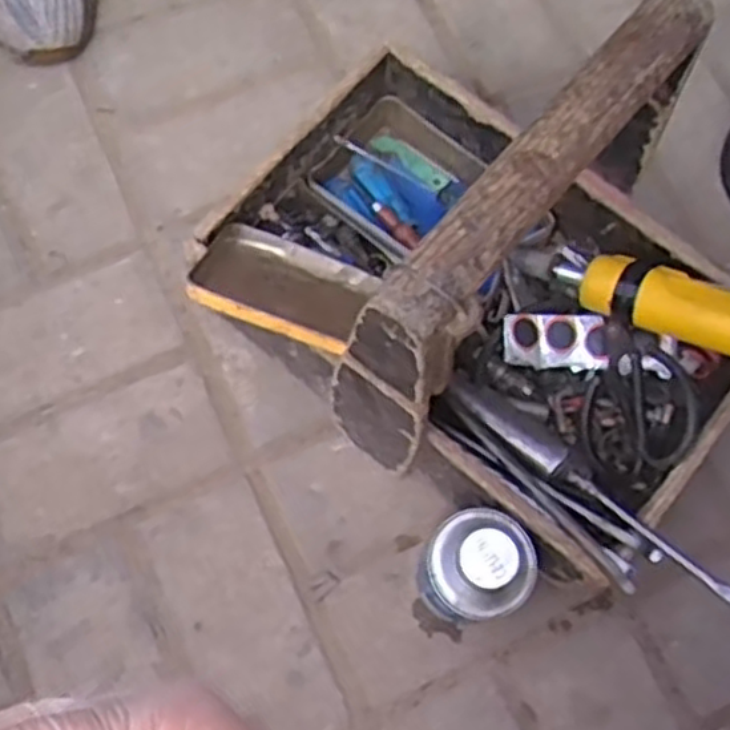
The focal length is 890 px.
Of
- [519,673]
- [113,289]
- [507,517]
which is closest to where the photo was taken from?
[507,517]

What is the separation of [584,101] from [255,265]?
0.834ft

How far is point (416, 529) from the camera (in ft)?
2.116

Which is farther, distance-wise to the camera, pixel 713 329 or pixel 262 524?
pixel 262 524

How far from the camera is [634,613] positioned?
635mm

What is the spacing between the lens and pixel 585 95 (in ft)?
1.395

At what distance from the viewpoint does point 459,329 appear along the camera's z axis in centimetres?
40.1

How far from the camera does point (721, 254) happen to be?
2.362ft

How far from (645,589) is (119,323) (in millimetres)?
438

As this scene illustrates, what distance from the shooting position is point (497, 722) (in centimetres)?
60.7

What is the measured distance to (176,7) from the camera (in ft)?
2.506

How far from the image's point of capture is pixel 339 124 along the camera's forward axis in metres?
0.660

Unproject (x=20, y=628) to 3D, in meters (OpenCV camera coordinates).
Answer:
(-0.237, 0.181, 0.611)

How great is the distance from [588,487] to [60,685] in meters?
0.373

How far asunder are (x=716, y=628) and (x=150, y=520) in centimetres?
40.7

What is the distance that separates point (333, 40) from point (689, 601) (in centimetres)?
53.0

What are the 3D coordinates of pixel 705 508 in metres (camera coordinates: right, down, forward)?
(0.250, 0.105, 0.658)

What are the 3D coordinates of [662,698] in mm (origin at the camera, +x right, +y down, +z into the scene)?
(204, 228, 615)

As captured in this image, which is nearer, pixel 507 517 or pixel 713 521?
pixel 507 517

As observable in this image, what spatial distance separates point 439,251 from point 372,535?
0.298m

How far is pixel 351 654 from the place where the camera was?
62.0 centimetres

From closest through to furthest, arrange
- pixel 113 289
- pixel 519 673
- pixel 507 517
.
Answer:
pixel 507 517
pixel 519 673
pixel 113 289
